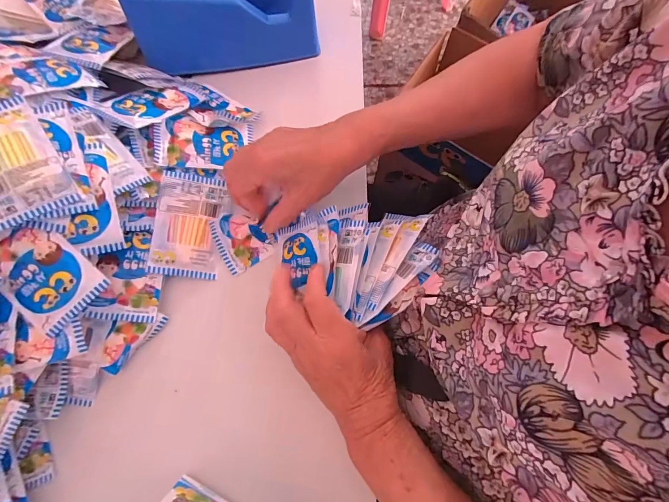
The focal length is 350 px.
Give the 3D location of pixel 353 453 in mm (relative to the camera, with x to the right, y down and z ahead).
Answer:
(15, 162, 279)

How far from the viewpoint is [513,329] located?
0.209 m

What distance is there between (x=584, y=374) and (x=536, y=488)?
0.230 feet

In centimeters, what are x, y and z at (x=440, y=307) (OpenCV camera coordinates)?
(7.7, 4.1, 25.3)

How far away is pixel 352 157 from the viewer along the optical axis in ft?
1.015

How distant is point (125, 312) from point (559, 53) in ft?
1.416

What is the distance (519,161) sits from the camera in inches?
9.43

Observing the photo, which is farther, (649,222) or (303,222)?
(303,222)

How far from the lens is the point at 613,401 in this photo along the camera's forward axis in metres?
0.154

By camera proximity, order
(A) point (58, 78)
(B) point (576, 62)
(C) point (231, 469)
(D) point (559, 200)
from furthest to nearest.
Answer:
1. (A) point (58, 78)
2. (C) point (231, 469)
3. (B) point (576, 62)
4. (D) point (559, 200)

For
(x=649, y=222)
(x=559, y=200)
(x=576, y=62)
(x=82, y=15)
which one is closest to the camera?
(x=649, y=222)

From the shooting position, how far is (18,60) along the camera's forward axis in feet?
1.112

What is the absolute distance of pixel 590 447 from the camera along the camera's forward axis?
0.537ft

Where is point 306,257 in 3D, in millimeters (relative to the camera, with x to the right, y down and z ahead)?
(-26, 6, 323)

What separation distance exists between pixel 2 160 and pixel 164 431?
25.9cm

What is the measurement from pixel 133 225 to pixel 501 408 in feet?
1.130

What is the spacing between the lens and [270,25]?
39.1 centimetres

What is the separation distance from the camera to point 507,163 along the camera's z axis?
0.830ft

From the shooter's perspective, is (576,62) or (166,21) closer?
(576,62)

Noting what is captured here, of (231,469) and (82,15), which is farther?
(82,15)

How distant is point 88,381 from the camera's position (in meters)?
0.320

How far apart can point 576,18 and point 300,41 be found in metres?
0.277

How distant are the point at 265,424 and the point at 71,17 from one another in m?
0.485
